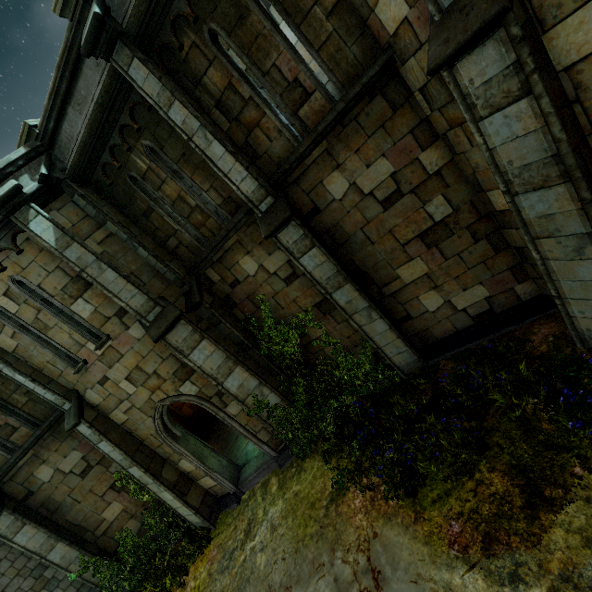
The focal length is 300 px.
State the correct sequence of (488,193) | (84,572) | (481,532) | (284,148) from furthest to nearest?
(84,572)
(284,148)
(488,193)
(481,532)

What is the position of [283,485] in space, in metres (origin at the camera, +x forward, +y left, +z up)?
(8.52, 0.36, -5.44)

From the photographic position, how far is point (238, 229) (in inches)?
289

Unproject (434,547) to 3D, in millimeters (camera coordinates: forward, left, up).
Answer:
(4801, -2243, -4073)

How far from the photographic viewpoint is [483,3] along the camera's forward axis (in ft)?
10.2

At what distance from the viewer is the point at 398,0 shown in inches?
164

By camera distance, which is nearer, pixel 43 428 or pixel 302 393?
pixel 302 393

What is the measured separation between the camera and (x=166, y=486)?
895 centimetres

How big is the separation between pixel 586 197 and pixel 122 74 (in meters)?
7.96

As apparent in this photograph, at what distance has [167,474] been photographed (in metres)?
9.18

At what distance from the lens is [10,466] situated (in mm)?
9414

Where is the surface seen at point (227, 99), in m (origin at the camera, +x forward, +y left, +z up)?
(5.92, 1.38, 3.93)

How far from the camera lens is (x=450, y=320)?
714cm

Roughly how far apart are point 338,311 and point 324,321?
18.0 inches

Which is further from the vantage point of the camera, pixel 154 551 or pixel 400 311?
pixel 154 551

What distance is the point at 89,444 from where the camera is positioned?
398 inches

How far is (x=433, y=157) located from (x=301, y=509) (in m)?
8.47

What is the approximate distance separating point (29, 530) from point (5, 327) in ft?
21.8

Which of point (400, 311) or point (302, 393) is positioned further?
point (302, 393)

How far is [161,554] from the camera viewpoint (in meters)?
9.95

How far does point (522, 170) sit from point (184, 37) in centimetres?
617

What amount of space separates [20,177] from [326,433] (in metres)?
9.90

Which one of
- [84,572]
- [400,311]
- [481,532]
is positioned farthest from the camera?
[84,572]
